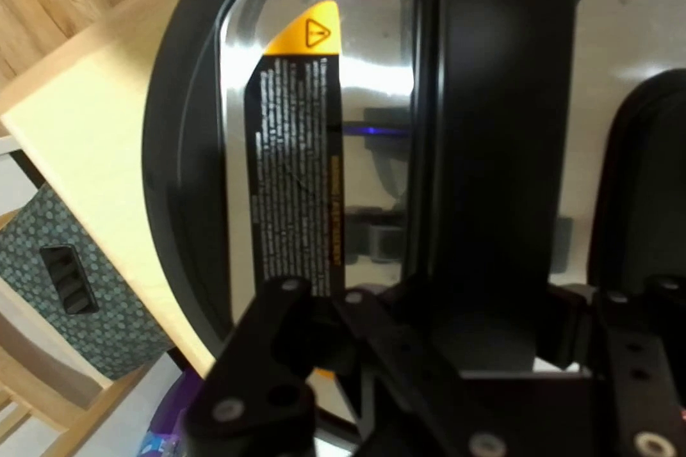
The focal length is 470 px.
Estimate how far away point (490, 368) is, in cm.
15.5
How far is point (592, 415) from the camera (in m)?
0.087
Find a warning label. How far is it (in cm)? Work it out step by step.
Pixel: (293, 88)
Endpoints: (247, 150), (341, 148)
Apparent size = √((341 − 247)² + (150 − 148)²) = 94 px
Physical size ≈ 3.7 cm
Distance = focal length × physical size / apparent size = 470 × 3.7 / 94 = 18.5 cm
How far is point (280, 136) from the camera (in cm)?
17.6
